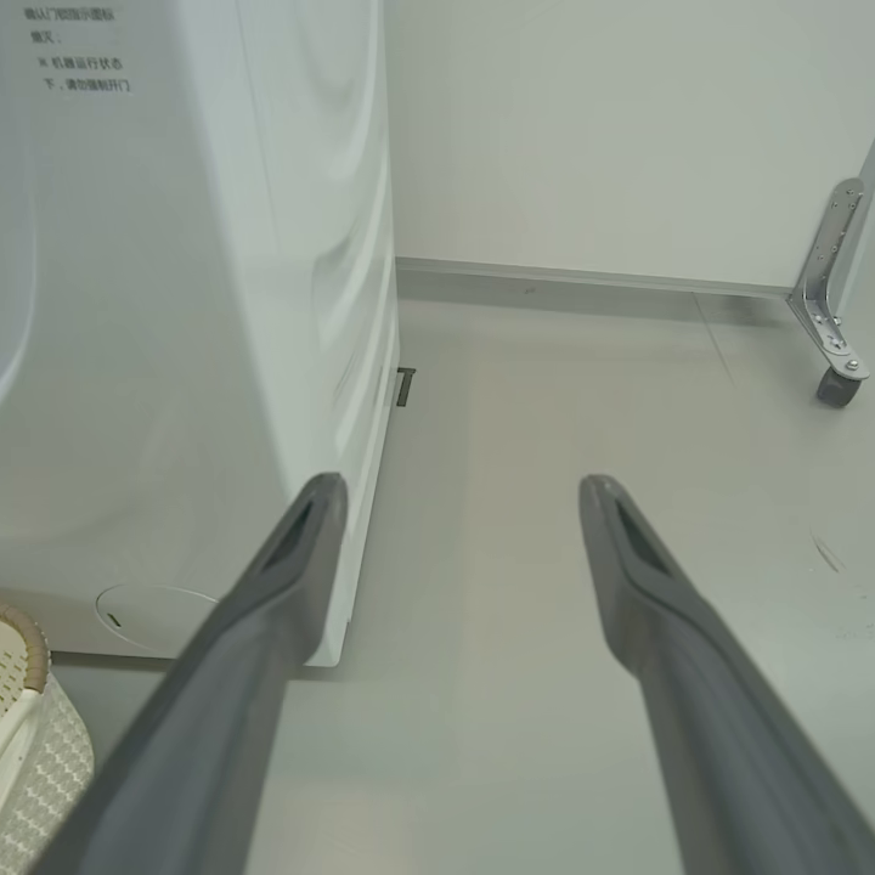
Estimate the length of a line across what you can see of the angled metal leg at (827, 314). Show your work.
Actual span ≈ 24.3 cm
Edge pixels: (825, 210), (830, 403)
Span in the image = √((830 − 825)² + (403 − 210)²) = 193 px
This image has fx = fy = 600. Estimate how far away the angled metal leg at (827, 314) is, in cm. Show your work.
Distance from the camera = focal length × actual span ÷ span in the image = 600 × 24.3 ÷ 193 = 75.5 cm
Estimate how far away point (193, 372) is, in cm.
27.0
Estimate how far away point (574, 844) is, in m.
0.40
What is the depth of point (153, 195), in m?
0.21
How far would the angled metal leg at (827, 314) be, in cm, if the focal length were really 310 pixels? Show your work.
Distance from the camera = focal length × actual span ÷ span in the image = 310 × 24.3 ÷ 193 = 39.0 cm
